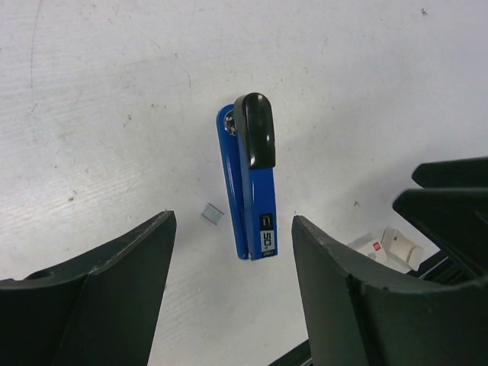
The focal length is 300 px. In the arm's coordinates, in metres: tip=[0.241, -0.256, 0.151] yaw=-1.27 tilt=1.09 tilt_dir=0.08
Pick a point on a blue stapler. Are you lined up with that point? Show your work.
Blue stapler: at (245, 122)
Going straight down, the gripper lands at: (181, 226)
Gap right in the image ≈ 0.037 m
Gap up in the image ≈ 0.084 m
Image right, in the arm's axes = (cos(yaw), sin(yaw)) = (cos(-1.27), sin(-1.27)) = (0.296, -0.955)
Image up, in the arm's axes = (-sin(yaw), cos(yaw)) = (0.955, 0.296)
Move = gap right · image right + gap up · image up = 0.037 · (0.296, -0.955) + 0.084 · (0.955, 0.296) = (0.091, -0.010) m
New position = tip + move = (0.241, -0.256) + (0.091, -0.010) = (0.332, -0.266) m
Distance to move = √(0.091² + (-0.010)²) = 0.092 m
Lined up (within 0.02 m)? 0.092 ≥ 0.02, so no
